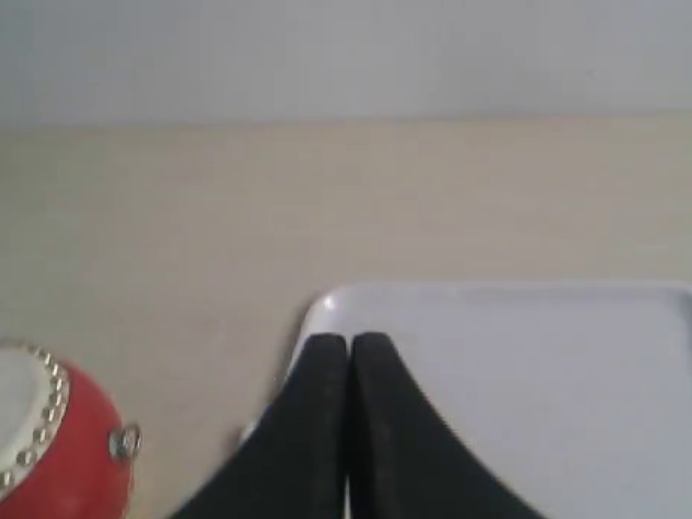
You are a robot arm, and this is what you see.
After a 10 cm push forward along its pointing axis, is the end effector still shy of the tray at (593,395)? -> Yes.
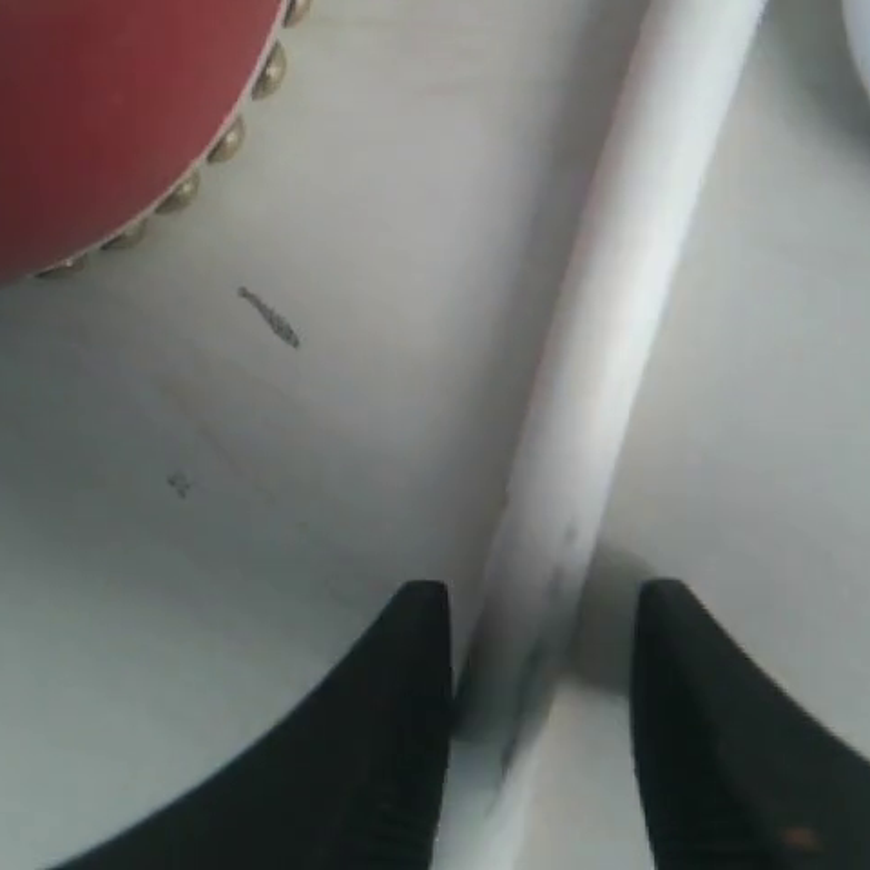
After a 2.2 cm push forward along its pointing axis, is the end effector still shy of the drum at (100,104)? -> No.
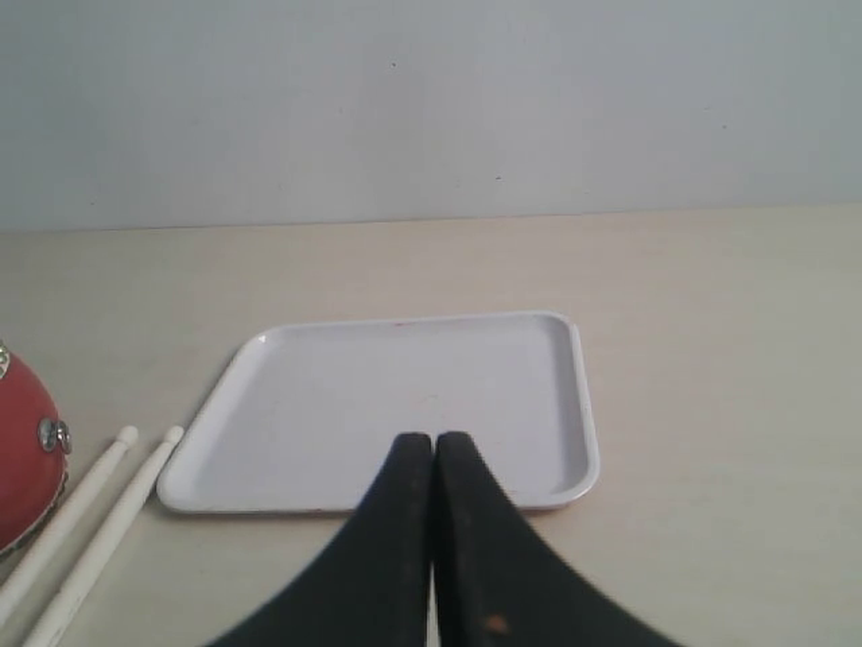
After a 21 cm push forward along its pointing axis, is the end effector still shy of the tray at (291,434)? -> Yes.
